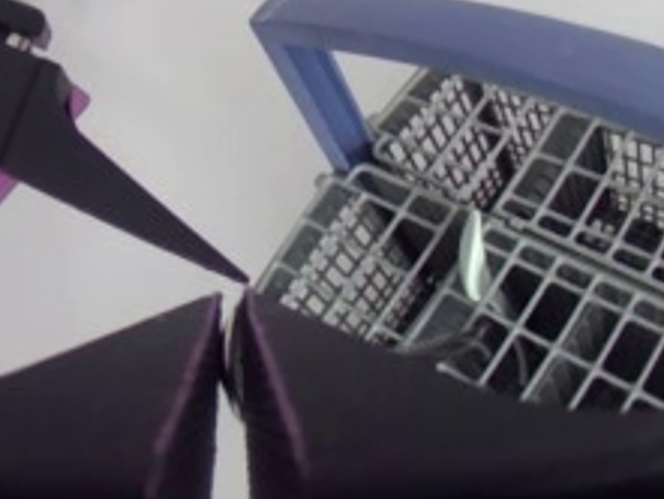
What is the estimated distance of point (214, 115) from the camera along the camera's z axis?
19.97 inches

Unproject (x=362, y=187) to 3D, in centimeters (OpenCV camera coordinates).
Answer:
(1.1, -2.3, 25.8)

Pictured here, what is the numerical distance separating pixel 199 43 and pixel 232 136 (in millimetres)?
131

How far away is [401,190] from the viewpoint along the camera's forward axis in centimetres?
25.1

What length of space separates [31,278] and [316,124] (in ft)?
1.161

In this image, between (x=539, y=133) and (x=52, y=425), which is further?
(x=539, y=133)

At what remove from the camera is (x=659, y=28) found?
0.375 metres

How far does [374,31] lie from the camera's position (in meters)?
0.155

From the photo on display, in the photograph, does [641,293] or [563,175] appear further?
[563,175]

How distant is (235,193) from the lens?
1.501 ft

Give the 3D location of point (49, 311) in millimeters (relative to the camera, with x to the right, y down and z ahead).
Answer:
(-205, 51, 475)

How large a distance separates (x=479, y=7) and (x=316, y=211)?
4.95 inches

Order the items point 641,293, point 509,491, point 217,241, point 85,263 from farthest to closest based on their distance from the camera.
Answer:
1. point 85,263
2. point 217,241
3. point 641,293
4. point 509,491

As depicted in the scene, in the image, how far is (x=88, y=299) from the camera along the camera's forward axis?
464 millimetres

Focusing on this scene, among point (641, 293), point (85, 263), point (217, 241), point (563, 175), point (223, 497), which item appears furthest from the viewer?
point (85, 263)

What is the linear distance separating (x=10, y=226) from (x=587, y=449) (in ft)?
1.921

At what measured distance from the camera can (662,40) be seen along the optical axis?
1.217 feet

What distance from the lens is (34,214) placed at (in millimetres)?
541

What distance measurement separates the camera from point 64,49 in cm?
66.7

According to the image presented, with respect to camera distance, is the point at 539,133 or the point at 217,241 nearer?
the point at 539,133

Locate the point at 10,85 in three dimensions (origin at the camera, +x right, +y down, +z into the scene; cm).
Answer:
(-9.2, -4.5, 17.7)

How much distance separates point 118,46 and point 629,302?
56.2 cm

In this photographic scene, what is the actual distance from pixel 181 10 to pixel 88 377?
23.80 inches
